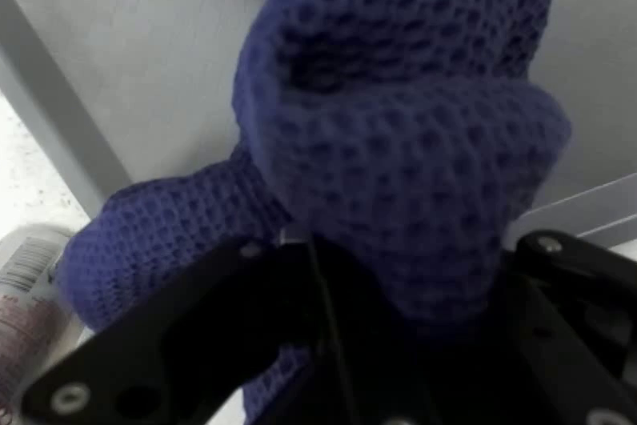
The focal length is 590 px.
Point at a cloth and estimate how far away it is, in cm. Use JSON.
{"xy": [402, 98], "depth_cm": 10.3}
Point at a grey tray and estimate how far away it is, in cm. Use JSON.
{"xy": [122, 33], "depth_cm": 23.8}
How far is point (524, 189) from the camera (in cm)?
10.2
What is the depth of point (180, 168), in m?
0.263
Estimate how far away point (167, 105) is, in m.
0.250
